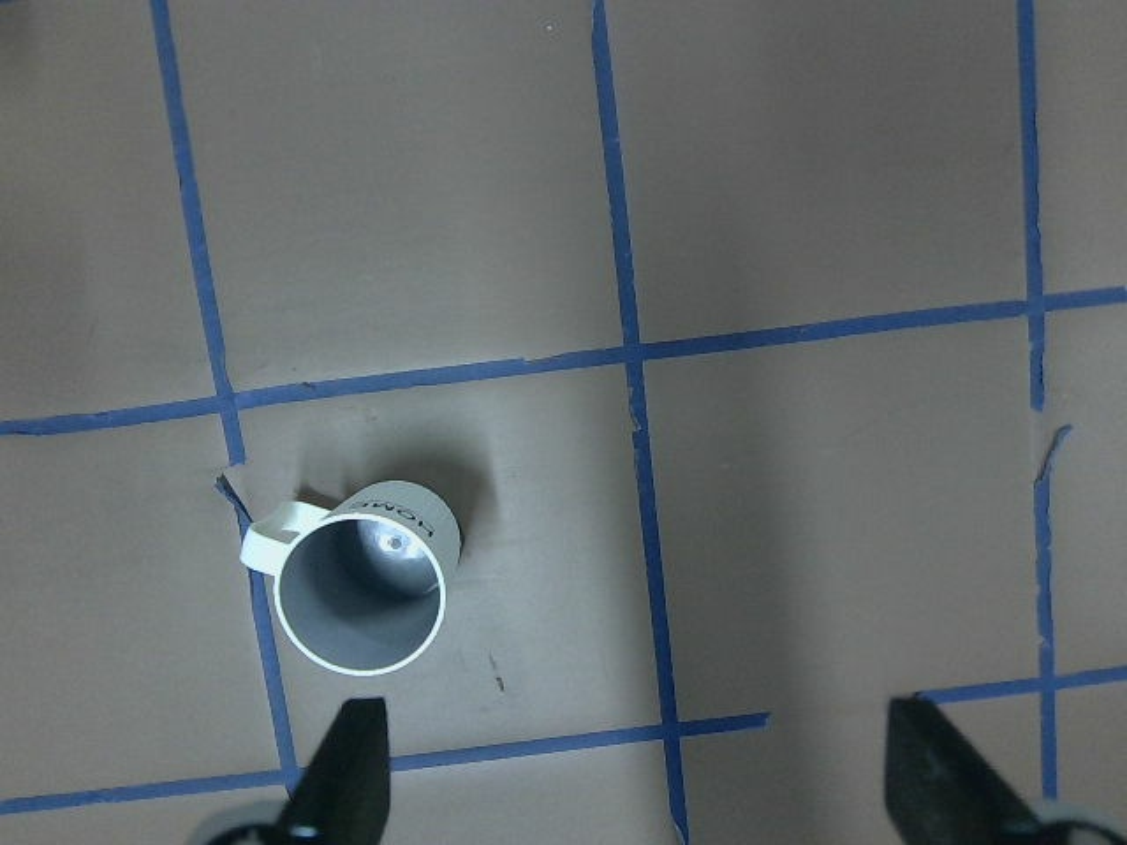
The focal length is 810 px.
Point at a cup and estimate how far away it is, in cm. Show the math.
Position in the image: (361, 567)
Edge pixels: (282, 622), (455, 517)
Apparent size = √((455 - 282)² + (622 - 517)²) = 202 px
Real size ≈ 11.2 cm
Depth = focal length · real size / apparent size = 810 · 11.2 / 202 = 44.9 cm
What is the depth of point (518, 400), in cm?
48.2
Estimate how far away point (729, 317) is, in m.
0.477
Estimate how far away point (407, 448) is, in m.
0.486
